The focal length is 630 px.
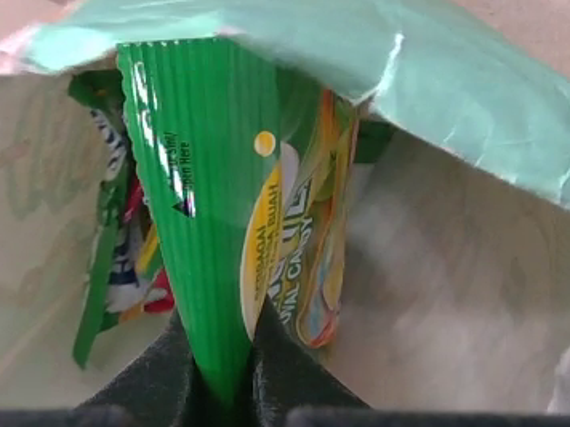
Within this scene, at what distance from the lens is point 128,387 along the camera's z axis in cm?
8.5

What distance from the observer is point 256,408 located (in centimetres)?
7.8

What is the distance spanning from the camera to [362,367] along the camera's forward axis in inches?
13.75

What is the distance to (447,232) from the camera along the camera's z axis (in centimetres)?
32.4

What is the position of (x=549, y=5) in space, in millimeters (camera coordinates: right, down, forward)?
(120, -94, 297)

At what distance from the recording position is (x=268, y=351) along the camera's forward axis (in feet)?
0.333

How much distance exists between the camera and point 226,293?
0.300ft

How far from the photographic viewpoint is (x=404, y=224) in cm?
33.6

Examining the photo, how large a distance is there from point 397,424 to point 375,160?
12.13 inches

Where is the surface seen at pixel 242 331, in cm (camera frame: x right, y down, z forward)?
(-0.7, 1.8, 9.7)

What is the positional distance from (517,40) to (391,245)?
116 millimetres

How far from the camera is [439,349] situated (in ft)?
1.074

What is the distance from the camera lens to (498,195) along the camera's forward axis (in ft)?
1.011

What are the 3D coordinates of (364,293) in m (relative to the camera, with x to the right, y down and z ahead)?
(0.043, 0.044, 0.348)

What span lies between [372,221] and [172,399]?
272 mm
